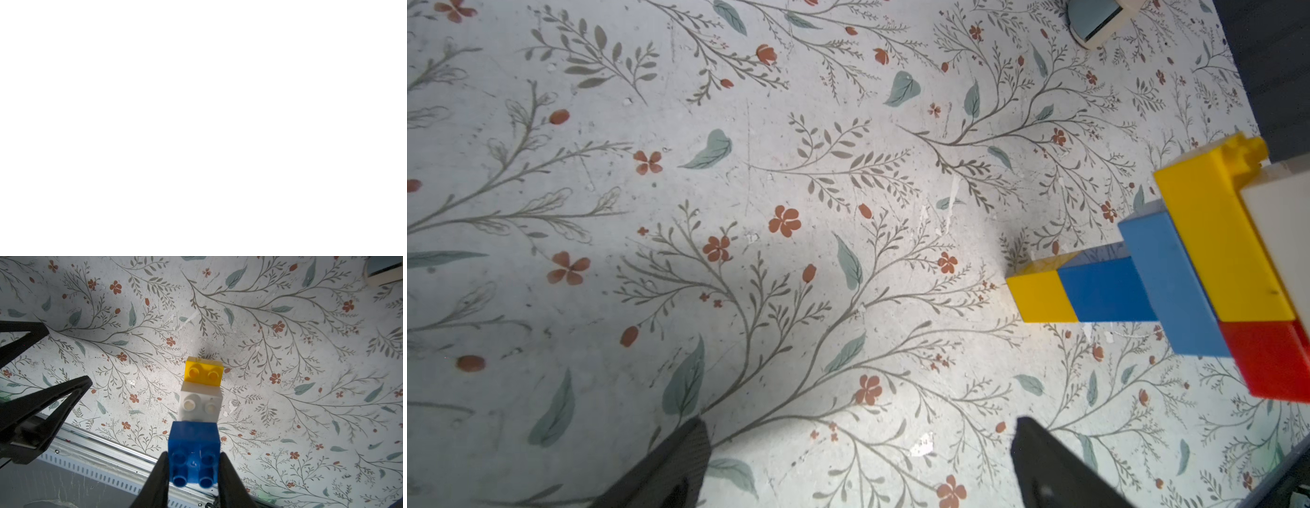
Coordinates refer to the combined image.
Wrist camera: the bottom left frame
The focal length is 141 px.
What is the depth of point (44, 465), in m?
0.343
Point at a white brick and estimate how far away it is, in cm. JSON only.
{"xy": [200, 404], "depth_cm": 10.7}
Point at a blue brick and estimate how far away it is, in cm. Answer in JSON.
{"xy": [194, 439], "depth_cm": 8.6}
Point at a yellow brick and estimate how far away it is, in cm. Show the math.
Location: (203, 373)
Opposite edges: (185, 368), (222, 375)
Apparent size = √((222 - 185)² + (375 - 368)²) = 38 px
True size ≈ 3.2 cm
Distance from the camera = focal length · true size / apparent size = 141 · 3.2 / 38 = 11.9 cm
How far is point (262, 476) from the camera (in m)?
0.305
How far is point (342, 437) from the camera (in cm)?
26.1
